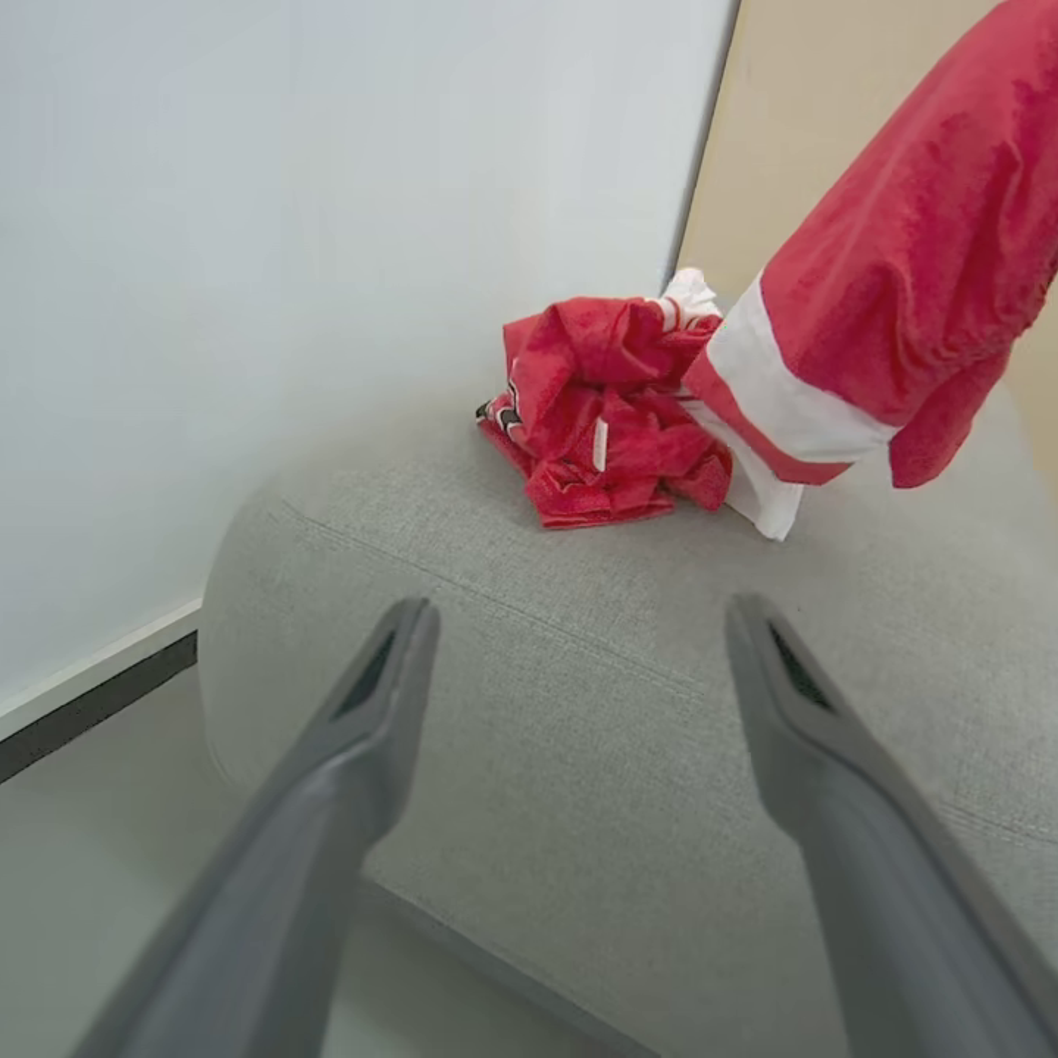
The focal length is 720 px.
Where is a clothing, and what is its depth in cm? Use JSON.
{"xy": [847, 372], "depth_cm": 30.2}
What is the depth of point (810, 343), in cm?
29.9
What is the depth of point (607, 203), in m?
1.204
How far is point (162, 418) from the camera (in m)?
0.605
